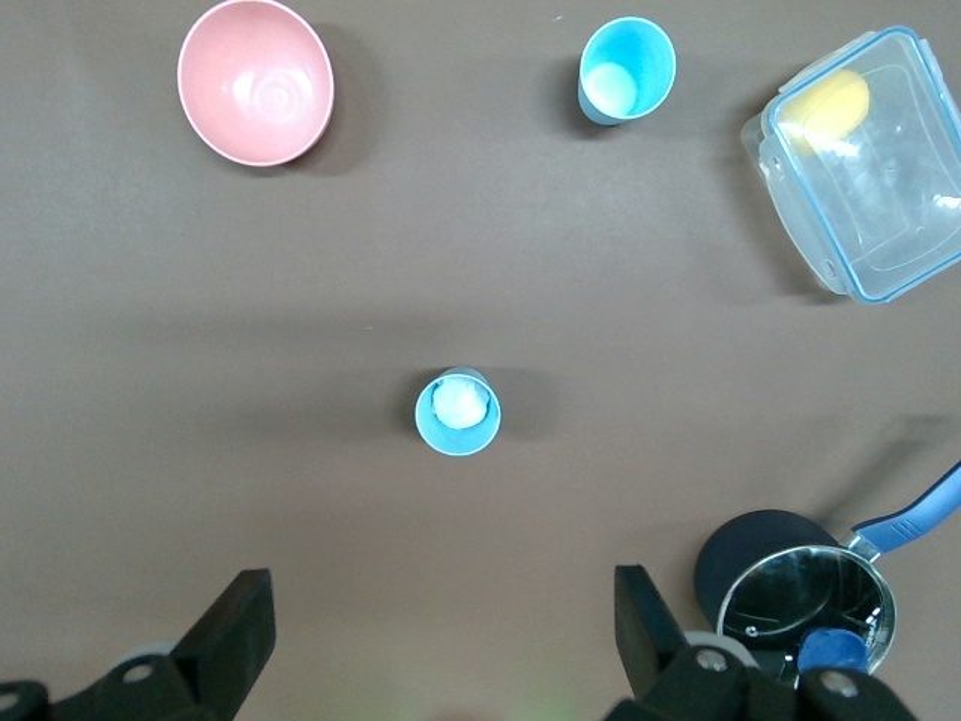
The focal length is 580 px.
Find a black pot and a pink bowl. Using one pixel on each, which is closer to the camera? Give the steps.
Black pot: at (796, 603), depth ≈ 59.8 cm
Pink bowl: at (257, 83), depth ≈ 52.9 cm
Comparison: 52.9 < 59.8
Closer: pink bowl
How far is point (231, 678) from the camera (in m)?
0.124
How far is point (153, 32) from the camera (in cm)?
53.3
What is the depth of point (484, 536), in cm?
63.4
